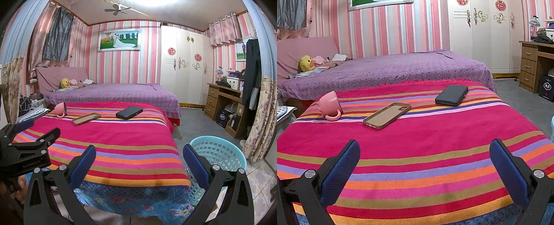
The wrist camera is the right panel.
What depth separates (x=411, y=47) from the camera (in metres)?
2.939

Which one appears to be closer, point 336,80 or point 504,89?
point 336,80

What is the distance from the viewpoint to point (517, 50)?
2386 mm

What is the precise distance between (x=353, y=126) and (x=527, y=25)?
3300 mm

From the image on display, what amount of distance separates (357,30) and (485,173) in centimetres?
329.4

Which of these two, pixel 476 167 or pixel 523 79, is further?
pixel 523 79

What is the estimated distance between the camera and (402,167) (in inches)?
10.59

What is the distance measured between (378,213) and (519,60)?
10.668 feet

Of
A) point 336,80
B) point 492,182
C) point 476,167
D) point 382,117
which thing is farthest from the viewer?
point 336,80

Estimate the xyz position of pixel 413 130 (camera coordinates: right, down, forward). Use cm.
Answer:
(-0.5, 4.2, 37.7)

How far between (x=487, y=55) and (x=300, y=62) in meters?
2.923

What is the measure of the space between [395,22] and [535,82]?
104.78 inches

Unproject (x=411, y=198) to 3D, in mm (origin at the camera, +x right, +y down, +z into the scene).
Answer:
(-7, 128, 211)

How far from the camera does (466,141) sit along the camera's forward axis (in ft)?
1.041

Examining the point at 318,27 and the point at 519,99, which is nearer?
the point at 519,99

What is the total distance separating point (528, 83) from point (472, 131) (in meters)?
2.242

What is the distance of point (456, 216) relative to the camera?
0.177m

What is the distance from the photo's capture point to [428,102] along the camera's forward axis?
0.518 m

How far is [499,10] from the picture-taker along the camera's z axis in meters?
2.088

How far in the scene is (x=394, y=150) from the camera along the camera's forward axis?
1.026 feet

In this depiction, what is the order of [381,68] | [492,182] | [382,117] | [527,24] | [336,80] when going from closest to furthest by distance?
1. [492,182]
2. [382,117]
3. [336,80]
4. [381,68]
5. [527,24]

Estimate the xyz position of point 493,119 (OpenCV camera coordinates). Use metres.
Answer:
(0.201, 0.022, 0.376)

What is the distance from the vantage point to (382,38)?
9.290 feet
